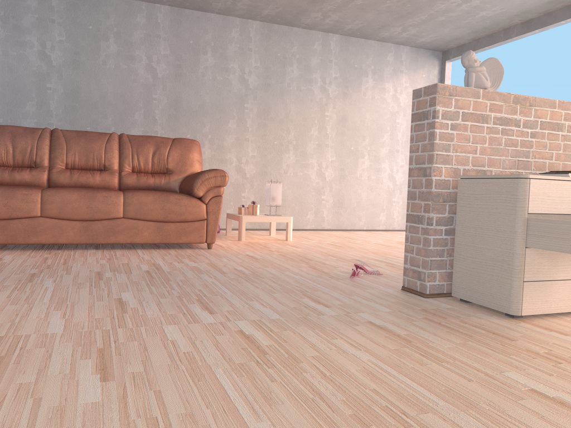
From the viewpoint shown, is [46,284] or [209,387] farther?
[46,284]

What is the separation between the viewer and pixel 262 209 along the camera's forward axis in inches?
235

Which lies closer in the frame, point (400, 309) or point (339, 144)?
point (400, 309)

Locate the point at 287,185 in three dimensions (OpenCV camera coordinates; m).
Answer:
(0.02, -0.35, 6.07)

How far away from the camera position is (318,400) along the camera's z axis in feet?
3.96

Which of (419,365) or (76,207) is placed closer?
(419,365)

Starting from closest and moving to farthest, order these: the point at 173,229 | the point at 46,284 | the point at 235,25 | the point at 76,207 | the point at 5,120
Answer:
the point at 46,284
the point at 76,207
the point at 173,229
the point at 5,120
the point at 235,25

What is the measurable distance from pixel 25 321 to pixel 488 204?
1.95m

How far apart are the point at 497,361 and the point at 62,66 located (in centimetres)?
502

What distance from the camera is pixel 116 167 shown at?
4.34 m

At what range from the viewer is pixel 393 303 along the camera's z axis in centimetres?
231

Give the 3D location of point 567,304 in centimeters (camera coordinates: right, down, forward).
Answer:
(124, 40, 218)

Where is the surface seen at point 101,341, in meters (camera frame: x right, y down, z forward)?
(-0.59, 0.41, 1.59)

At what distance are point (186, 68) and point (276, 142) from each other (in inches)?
52.8

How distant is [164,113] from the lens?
549 cm

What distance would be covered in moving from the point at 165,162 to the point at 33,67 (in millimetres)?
1838

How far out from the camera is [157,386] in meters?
1.26

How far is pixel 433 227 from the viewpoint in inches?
96.3

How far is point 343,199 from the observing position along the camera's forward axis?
20.9ft

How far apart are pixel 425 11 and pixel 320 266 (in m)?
3.42

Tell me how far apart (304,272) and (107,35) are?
3.69 meters

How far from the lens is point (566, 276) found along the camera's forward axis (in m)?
2.16

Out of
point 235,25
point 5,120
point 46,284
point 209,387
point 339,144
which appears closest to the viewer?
point 209,387
